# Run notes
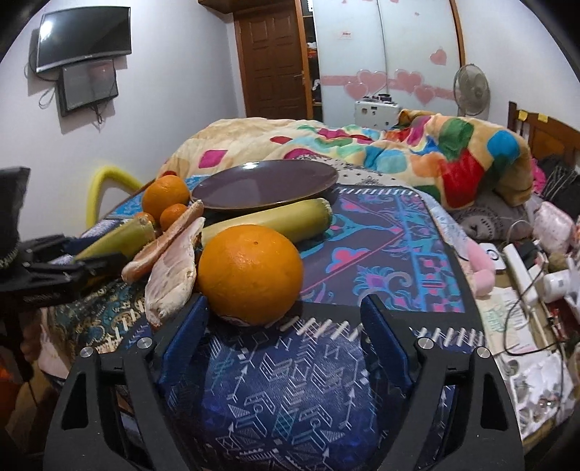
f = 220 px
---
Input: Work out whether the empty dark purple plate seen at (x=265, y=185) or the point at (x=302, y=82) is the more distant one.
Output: the point at (x=302, y=82)
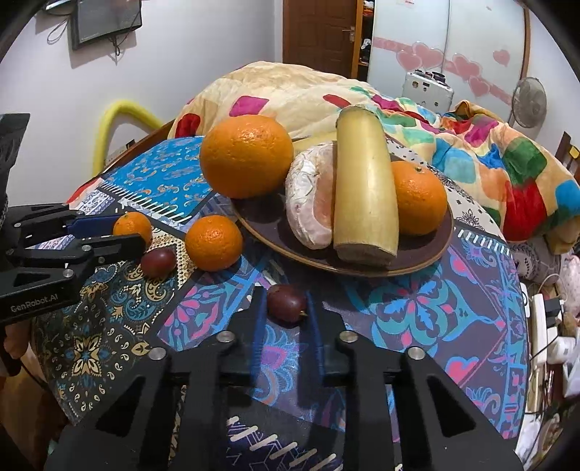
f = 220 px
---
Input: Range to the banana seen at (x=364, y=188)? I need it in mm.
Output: roughly 111 mm
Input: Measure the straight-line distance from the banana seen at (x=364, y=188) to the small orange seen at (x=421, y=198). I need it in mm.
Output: roughly 48 mm
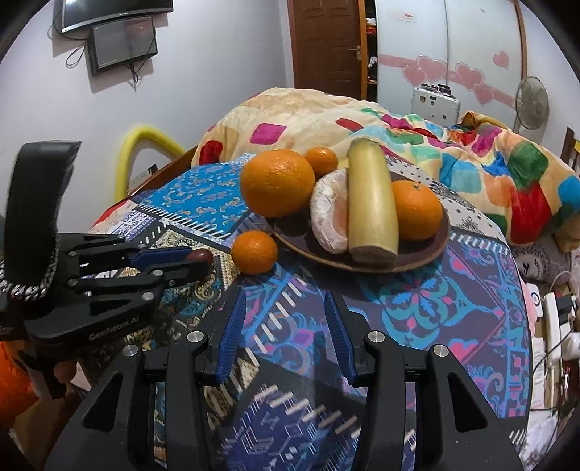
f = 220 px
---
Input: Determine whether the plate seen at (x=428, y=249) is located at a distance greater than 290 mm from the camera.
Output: no
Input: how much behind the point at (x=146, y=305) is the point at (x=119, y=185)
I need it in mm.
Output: roughly 844 mm
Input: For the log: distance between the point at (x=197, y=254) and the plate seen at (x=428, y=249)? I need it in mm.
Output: roughly 193 mm
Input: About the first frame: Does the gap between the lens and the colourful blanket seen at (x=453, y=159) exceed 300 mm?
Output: yes
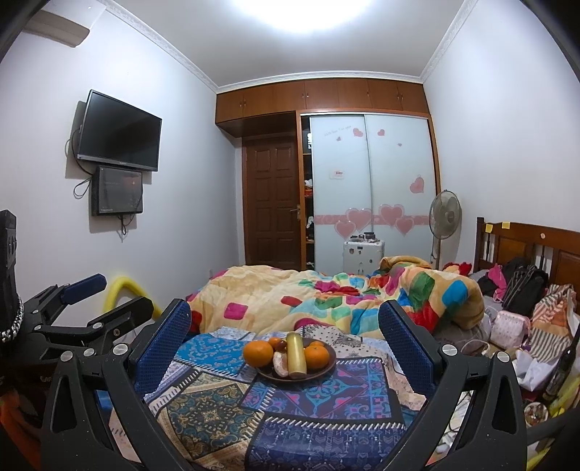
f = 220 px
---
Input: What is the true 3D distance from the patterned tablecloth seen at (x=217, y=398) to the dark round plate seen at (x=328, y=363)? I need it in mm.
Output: roughly 247 mm
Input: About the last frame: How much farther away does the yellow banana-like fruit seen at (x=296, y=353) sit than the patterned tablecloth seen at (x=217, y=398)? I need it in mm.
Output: roughly 79 mm
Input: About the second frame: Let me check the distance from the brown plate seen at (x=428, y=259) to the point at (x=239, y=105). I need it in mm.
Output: roughly 549 mm
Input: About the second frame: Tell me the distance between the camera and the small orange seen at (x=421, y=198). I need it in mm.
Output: roughly 124 mm
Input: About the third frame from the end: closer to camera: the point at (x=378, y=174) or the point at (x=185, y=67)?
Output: the point at (x=378, y=174)
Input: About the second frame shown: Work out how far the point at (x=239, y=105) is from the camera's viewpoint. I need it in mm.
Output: roughly 487 mm
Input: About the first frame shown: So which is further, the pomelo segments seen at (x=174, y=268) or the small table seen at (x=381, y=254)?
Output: the small table
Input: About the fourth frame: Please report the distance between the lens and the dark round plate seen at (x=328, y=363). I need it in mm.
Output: roughly 432 mm
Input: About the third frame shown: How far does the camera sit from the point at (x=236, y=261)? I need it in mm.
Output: roughly 168 mm
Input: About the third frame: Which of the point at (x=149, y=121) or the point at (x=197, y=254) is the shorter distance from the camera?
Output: the point at (x=197, y=254)
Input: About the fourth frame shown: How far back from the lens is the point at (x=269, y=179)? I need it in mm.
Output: roughly 2982 mm
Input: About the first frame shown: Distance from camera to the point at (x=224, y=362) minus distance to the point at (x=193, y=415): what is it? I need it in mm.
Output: roughly 25 mm
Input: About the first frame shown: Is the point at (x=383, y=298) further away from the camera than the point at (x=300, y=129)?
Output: no
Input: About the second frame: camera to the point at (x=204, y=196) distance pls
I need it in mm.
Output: roughly 197 mm
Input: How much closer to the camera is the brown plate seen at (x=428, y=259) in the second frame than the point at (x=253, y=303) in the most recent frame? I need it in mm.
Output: 773 mm
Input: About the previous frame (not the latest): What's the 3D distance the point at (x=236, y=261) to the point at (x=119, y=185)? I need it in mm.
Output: roughly 1189 mm
